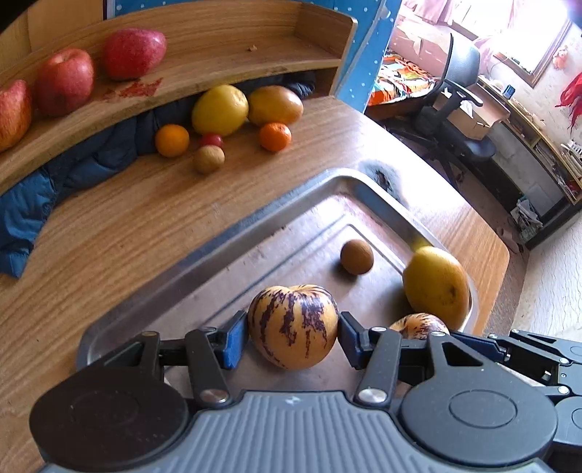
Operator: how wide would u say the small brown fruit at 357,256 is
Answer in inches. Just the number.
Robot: 1.1
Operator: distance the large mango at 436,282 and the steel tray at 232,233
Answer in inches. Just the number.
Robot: 6.2
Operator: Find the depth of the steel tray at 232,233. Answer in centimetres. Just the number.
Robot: 20.0
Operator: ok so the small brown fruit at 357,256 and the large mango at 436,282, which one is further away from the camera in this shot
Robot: small brown fruit
